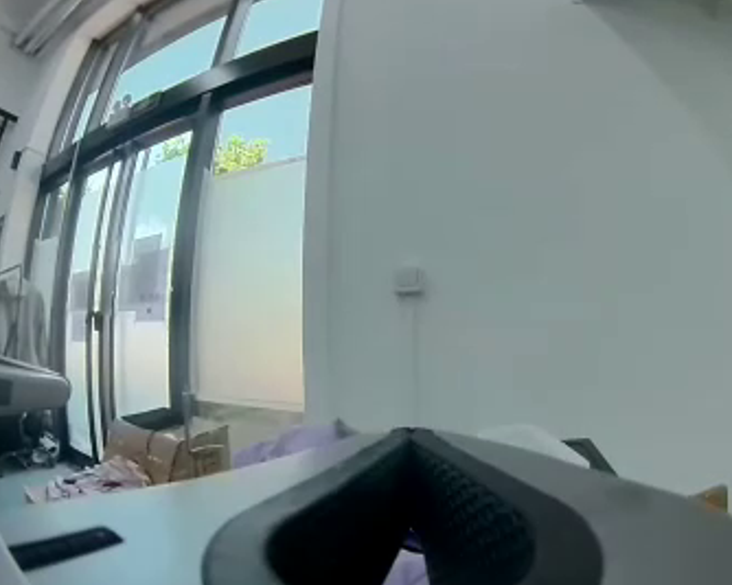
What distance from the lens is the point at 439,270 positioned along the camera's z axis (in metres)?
1.012

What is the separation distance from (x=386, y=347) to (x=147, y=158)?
2.365 m

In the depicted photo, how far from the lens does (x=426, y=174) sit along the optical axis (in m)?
1.056

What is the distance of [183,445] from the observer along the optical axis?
1.134 meters

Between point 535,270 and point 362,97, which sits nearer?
point 535,270

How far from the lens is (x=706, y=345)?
27.53 inches

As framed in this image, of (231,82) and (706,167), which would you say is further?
(231,82)

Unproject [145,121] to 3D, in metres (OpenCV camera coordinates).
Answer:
(-1.704, -1.252, 2.140)

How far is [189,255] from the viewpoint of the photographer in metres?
1.810

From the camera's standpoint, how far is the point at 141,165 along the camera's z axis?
2.216 meters

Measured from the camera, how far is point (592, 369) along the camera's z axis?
2.713 ft

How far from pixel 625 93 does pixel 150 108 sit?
294.2cm

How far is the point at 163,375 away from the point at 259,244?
3.364 feet

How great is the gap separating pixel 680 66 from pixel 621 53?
0.256 meters

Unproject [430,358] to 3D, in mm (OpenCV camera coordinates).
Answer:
(197, 205, 997)

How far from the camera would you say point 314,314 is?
1.142 metres

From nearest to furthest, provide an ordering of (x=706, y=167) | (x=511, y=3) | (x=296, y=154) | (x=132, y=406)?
(x=706, y=167) → (x=511, y=3) → (x=296, y=154) → (x=132, y=406)

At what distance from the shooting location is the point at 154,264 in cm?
197.6

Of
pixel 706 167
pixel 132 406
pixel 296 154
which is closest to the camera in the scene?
pixel 706 167

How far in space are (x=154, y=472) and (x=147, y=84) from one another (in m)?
3.044

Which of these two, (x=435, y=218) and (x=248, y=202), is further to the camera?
(x=248, y=202)

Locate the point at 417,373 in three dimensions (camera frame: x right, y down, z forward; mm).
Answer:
(157, 254, 1006)

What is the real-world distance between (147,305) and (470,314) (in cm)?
197.1
